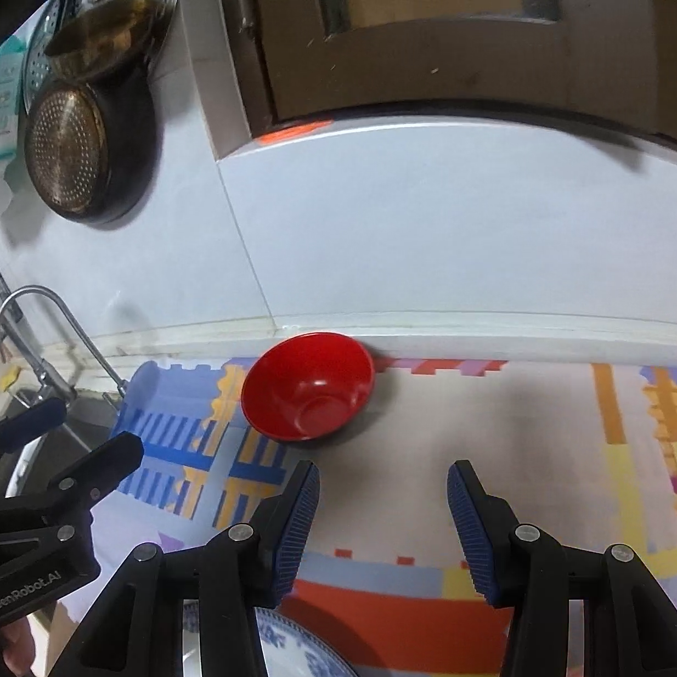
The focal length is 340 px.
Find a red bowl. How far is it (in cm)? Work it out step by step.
Pixel: (312, 382)
Edge pixels: (242, 408), (373, 364)
Apparent size = √((373 - 242)² + (408 - 364)²) = 138 px
True size ≈ 12.2 cm
Distance from the camera = focal length · true size / apparent size = 340 · 12.2 / 138 = 30.1 cm
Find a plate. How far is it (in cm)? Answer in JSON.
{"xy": [300, 654], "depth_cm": 16.9}
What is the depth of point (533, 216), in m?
0.241
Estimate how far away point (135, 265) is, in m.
0.317
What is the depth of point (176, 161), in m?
0.223
